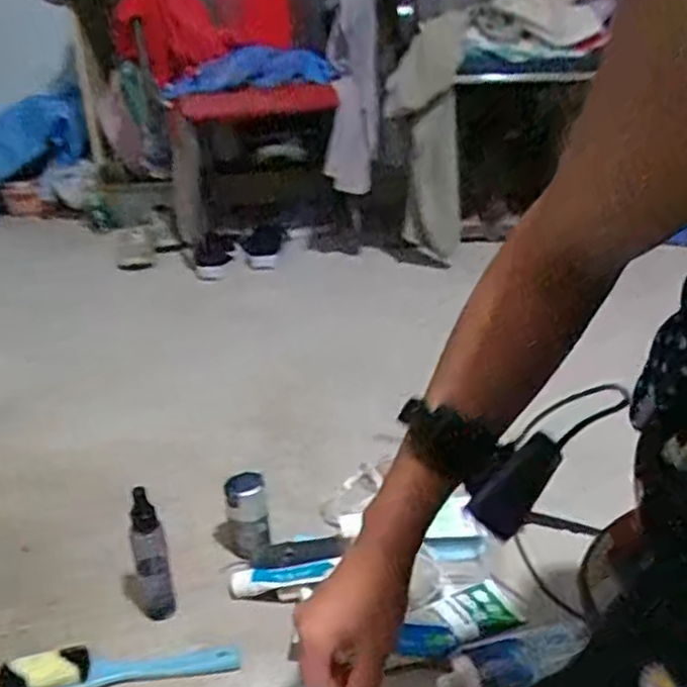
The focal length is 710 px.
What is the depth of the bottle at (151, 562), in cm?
72.9
